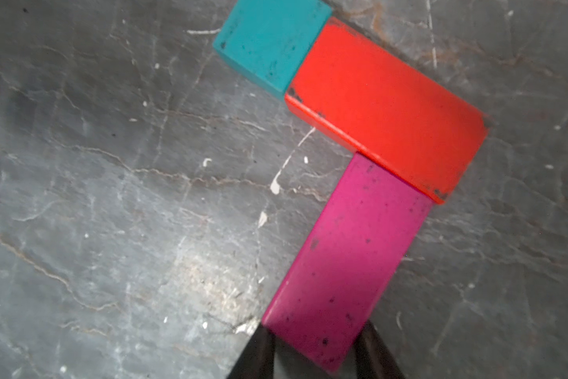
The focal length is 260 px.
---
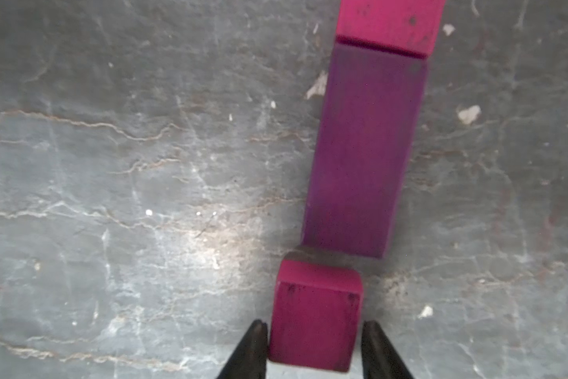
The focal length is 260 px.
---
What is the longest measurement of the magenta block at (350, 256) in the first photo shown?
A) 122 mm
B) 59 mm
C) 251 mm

B

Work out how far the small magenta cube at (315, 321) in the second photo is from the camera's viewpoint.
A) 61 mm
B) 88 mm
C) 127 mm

B

